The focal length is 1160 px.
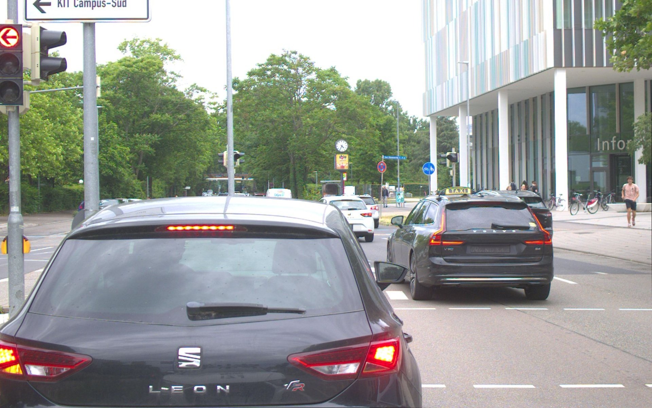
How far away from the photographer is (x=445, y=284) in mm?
14693

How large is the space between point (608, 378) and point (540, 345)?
2015 mm

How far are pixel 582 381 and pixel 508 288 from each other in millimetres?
5368

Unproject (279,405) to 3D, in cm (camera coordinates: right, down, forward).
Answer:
(-15, 71, 406)

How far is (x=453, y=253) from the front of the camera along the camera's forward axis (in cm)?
1457

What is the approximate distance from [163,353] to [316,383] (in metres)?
0.55

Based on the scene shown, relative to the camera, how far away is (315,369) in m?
4.11

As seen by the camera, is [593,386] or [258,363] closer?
[258,363]

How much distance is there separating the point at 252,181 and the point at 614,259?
706 inches

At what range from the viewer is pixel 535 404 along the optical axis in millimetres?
8276

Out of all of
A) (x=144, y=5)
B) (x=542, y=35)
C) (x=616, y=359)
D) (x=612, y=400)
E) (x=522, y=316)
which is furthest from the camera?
(x=542, y=35)

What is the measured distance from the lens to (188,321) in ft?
13.5

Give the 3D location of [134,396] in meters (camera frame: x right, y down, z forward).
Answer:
(-0.65, 0.67, 4.02)

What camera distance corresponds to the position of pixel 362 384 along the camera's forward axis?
166 inches

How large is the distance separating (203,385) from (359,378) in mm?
563

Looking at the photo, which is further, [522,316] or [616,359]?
[522,316]

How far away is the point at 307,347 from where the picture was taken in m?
4.12

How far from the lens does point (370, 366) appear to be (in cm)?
415

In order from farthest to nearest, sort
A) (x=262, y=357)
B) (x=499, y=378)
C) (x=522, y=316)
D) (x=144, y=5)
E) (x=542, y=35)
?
(x=542, y=35)
(x=144, y=5)
(x=522, y=316)
(x=499, y=378)
(x=262, y=357)

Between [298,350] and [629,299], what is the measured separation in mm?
13150

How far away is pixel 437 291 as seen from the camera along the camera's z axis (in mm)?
15114

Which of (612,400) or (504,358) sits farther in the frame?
(504,358)

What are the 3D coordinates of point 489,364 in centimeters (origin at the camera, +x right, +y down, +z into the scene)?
(144, 142, 1010)
